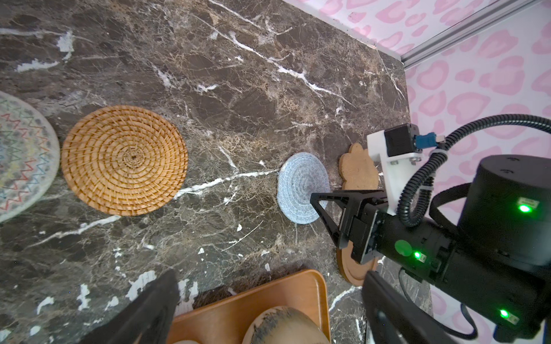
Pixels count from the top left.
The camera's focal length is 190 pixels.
is point (104, 149) closer than 300 mm to the camera yes
Farther one, point (397, 55) or point (66, 236)? Between point (66, 236) and point (397, 55), the one that lies farther from the camera is point (397, 55).
How far away from the viewer does point (304, 21) sit? Give it in millimeters. The estimated depth of point (304, 21) from the camera is 355 mm.
So how far away from us is point (463, 163) in this picture? Give it in millimeters. The camera depth at point (463, 163) is 496 mm.
I'd like the distance from the camera to point (196, 58). Give it in millimeters. The estimated depth of point (196, 58) from the camera is 248 mm.
Give an estimate of the distance between point (244, 184) and point (104, 149). Give it in millimeters. The vector from point (244, 184) to point (104, 149) has a length of 153 mm.
Camera-to-point (244, 184) range? Give it in millimeters. The camera sees point (244, 184) at a depth of 264 mm.
